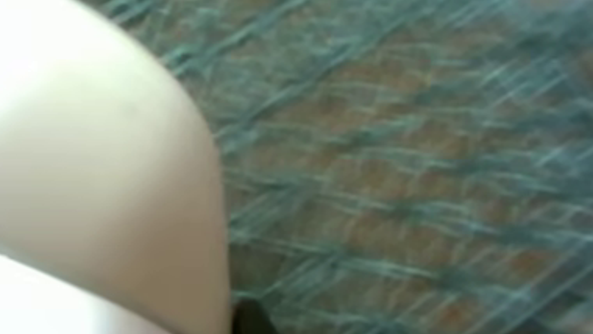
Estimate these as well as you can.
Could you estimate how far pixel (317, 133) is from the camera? Estimated at 35.6 cm.
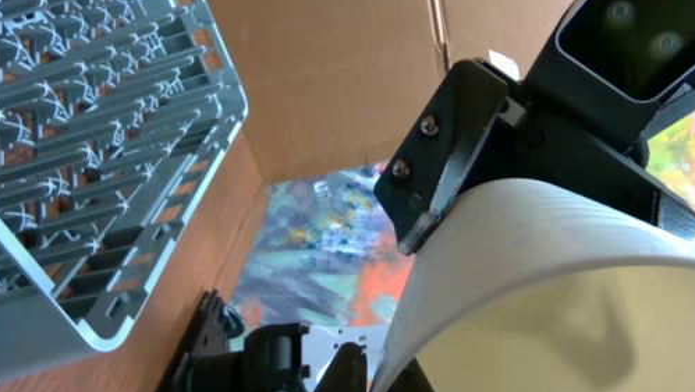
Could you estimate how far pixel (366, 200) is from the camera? Estimated at 104.6 cm.
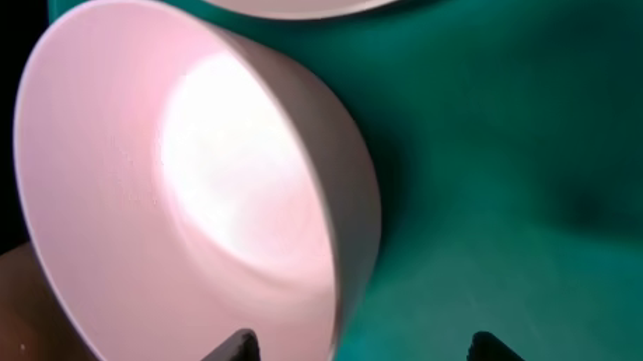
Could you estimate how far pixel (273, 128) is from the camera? Estimated at 15.4 cm.
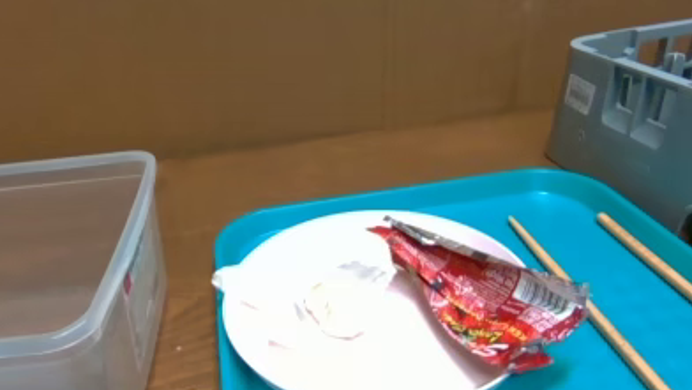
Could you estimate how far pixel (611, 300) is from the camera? Estimated at 37.2 cm.
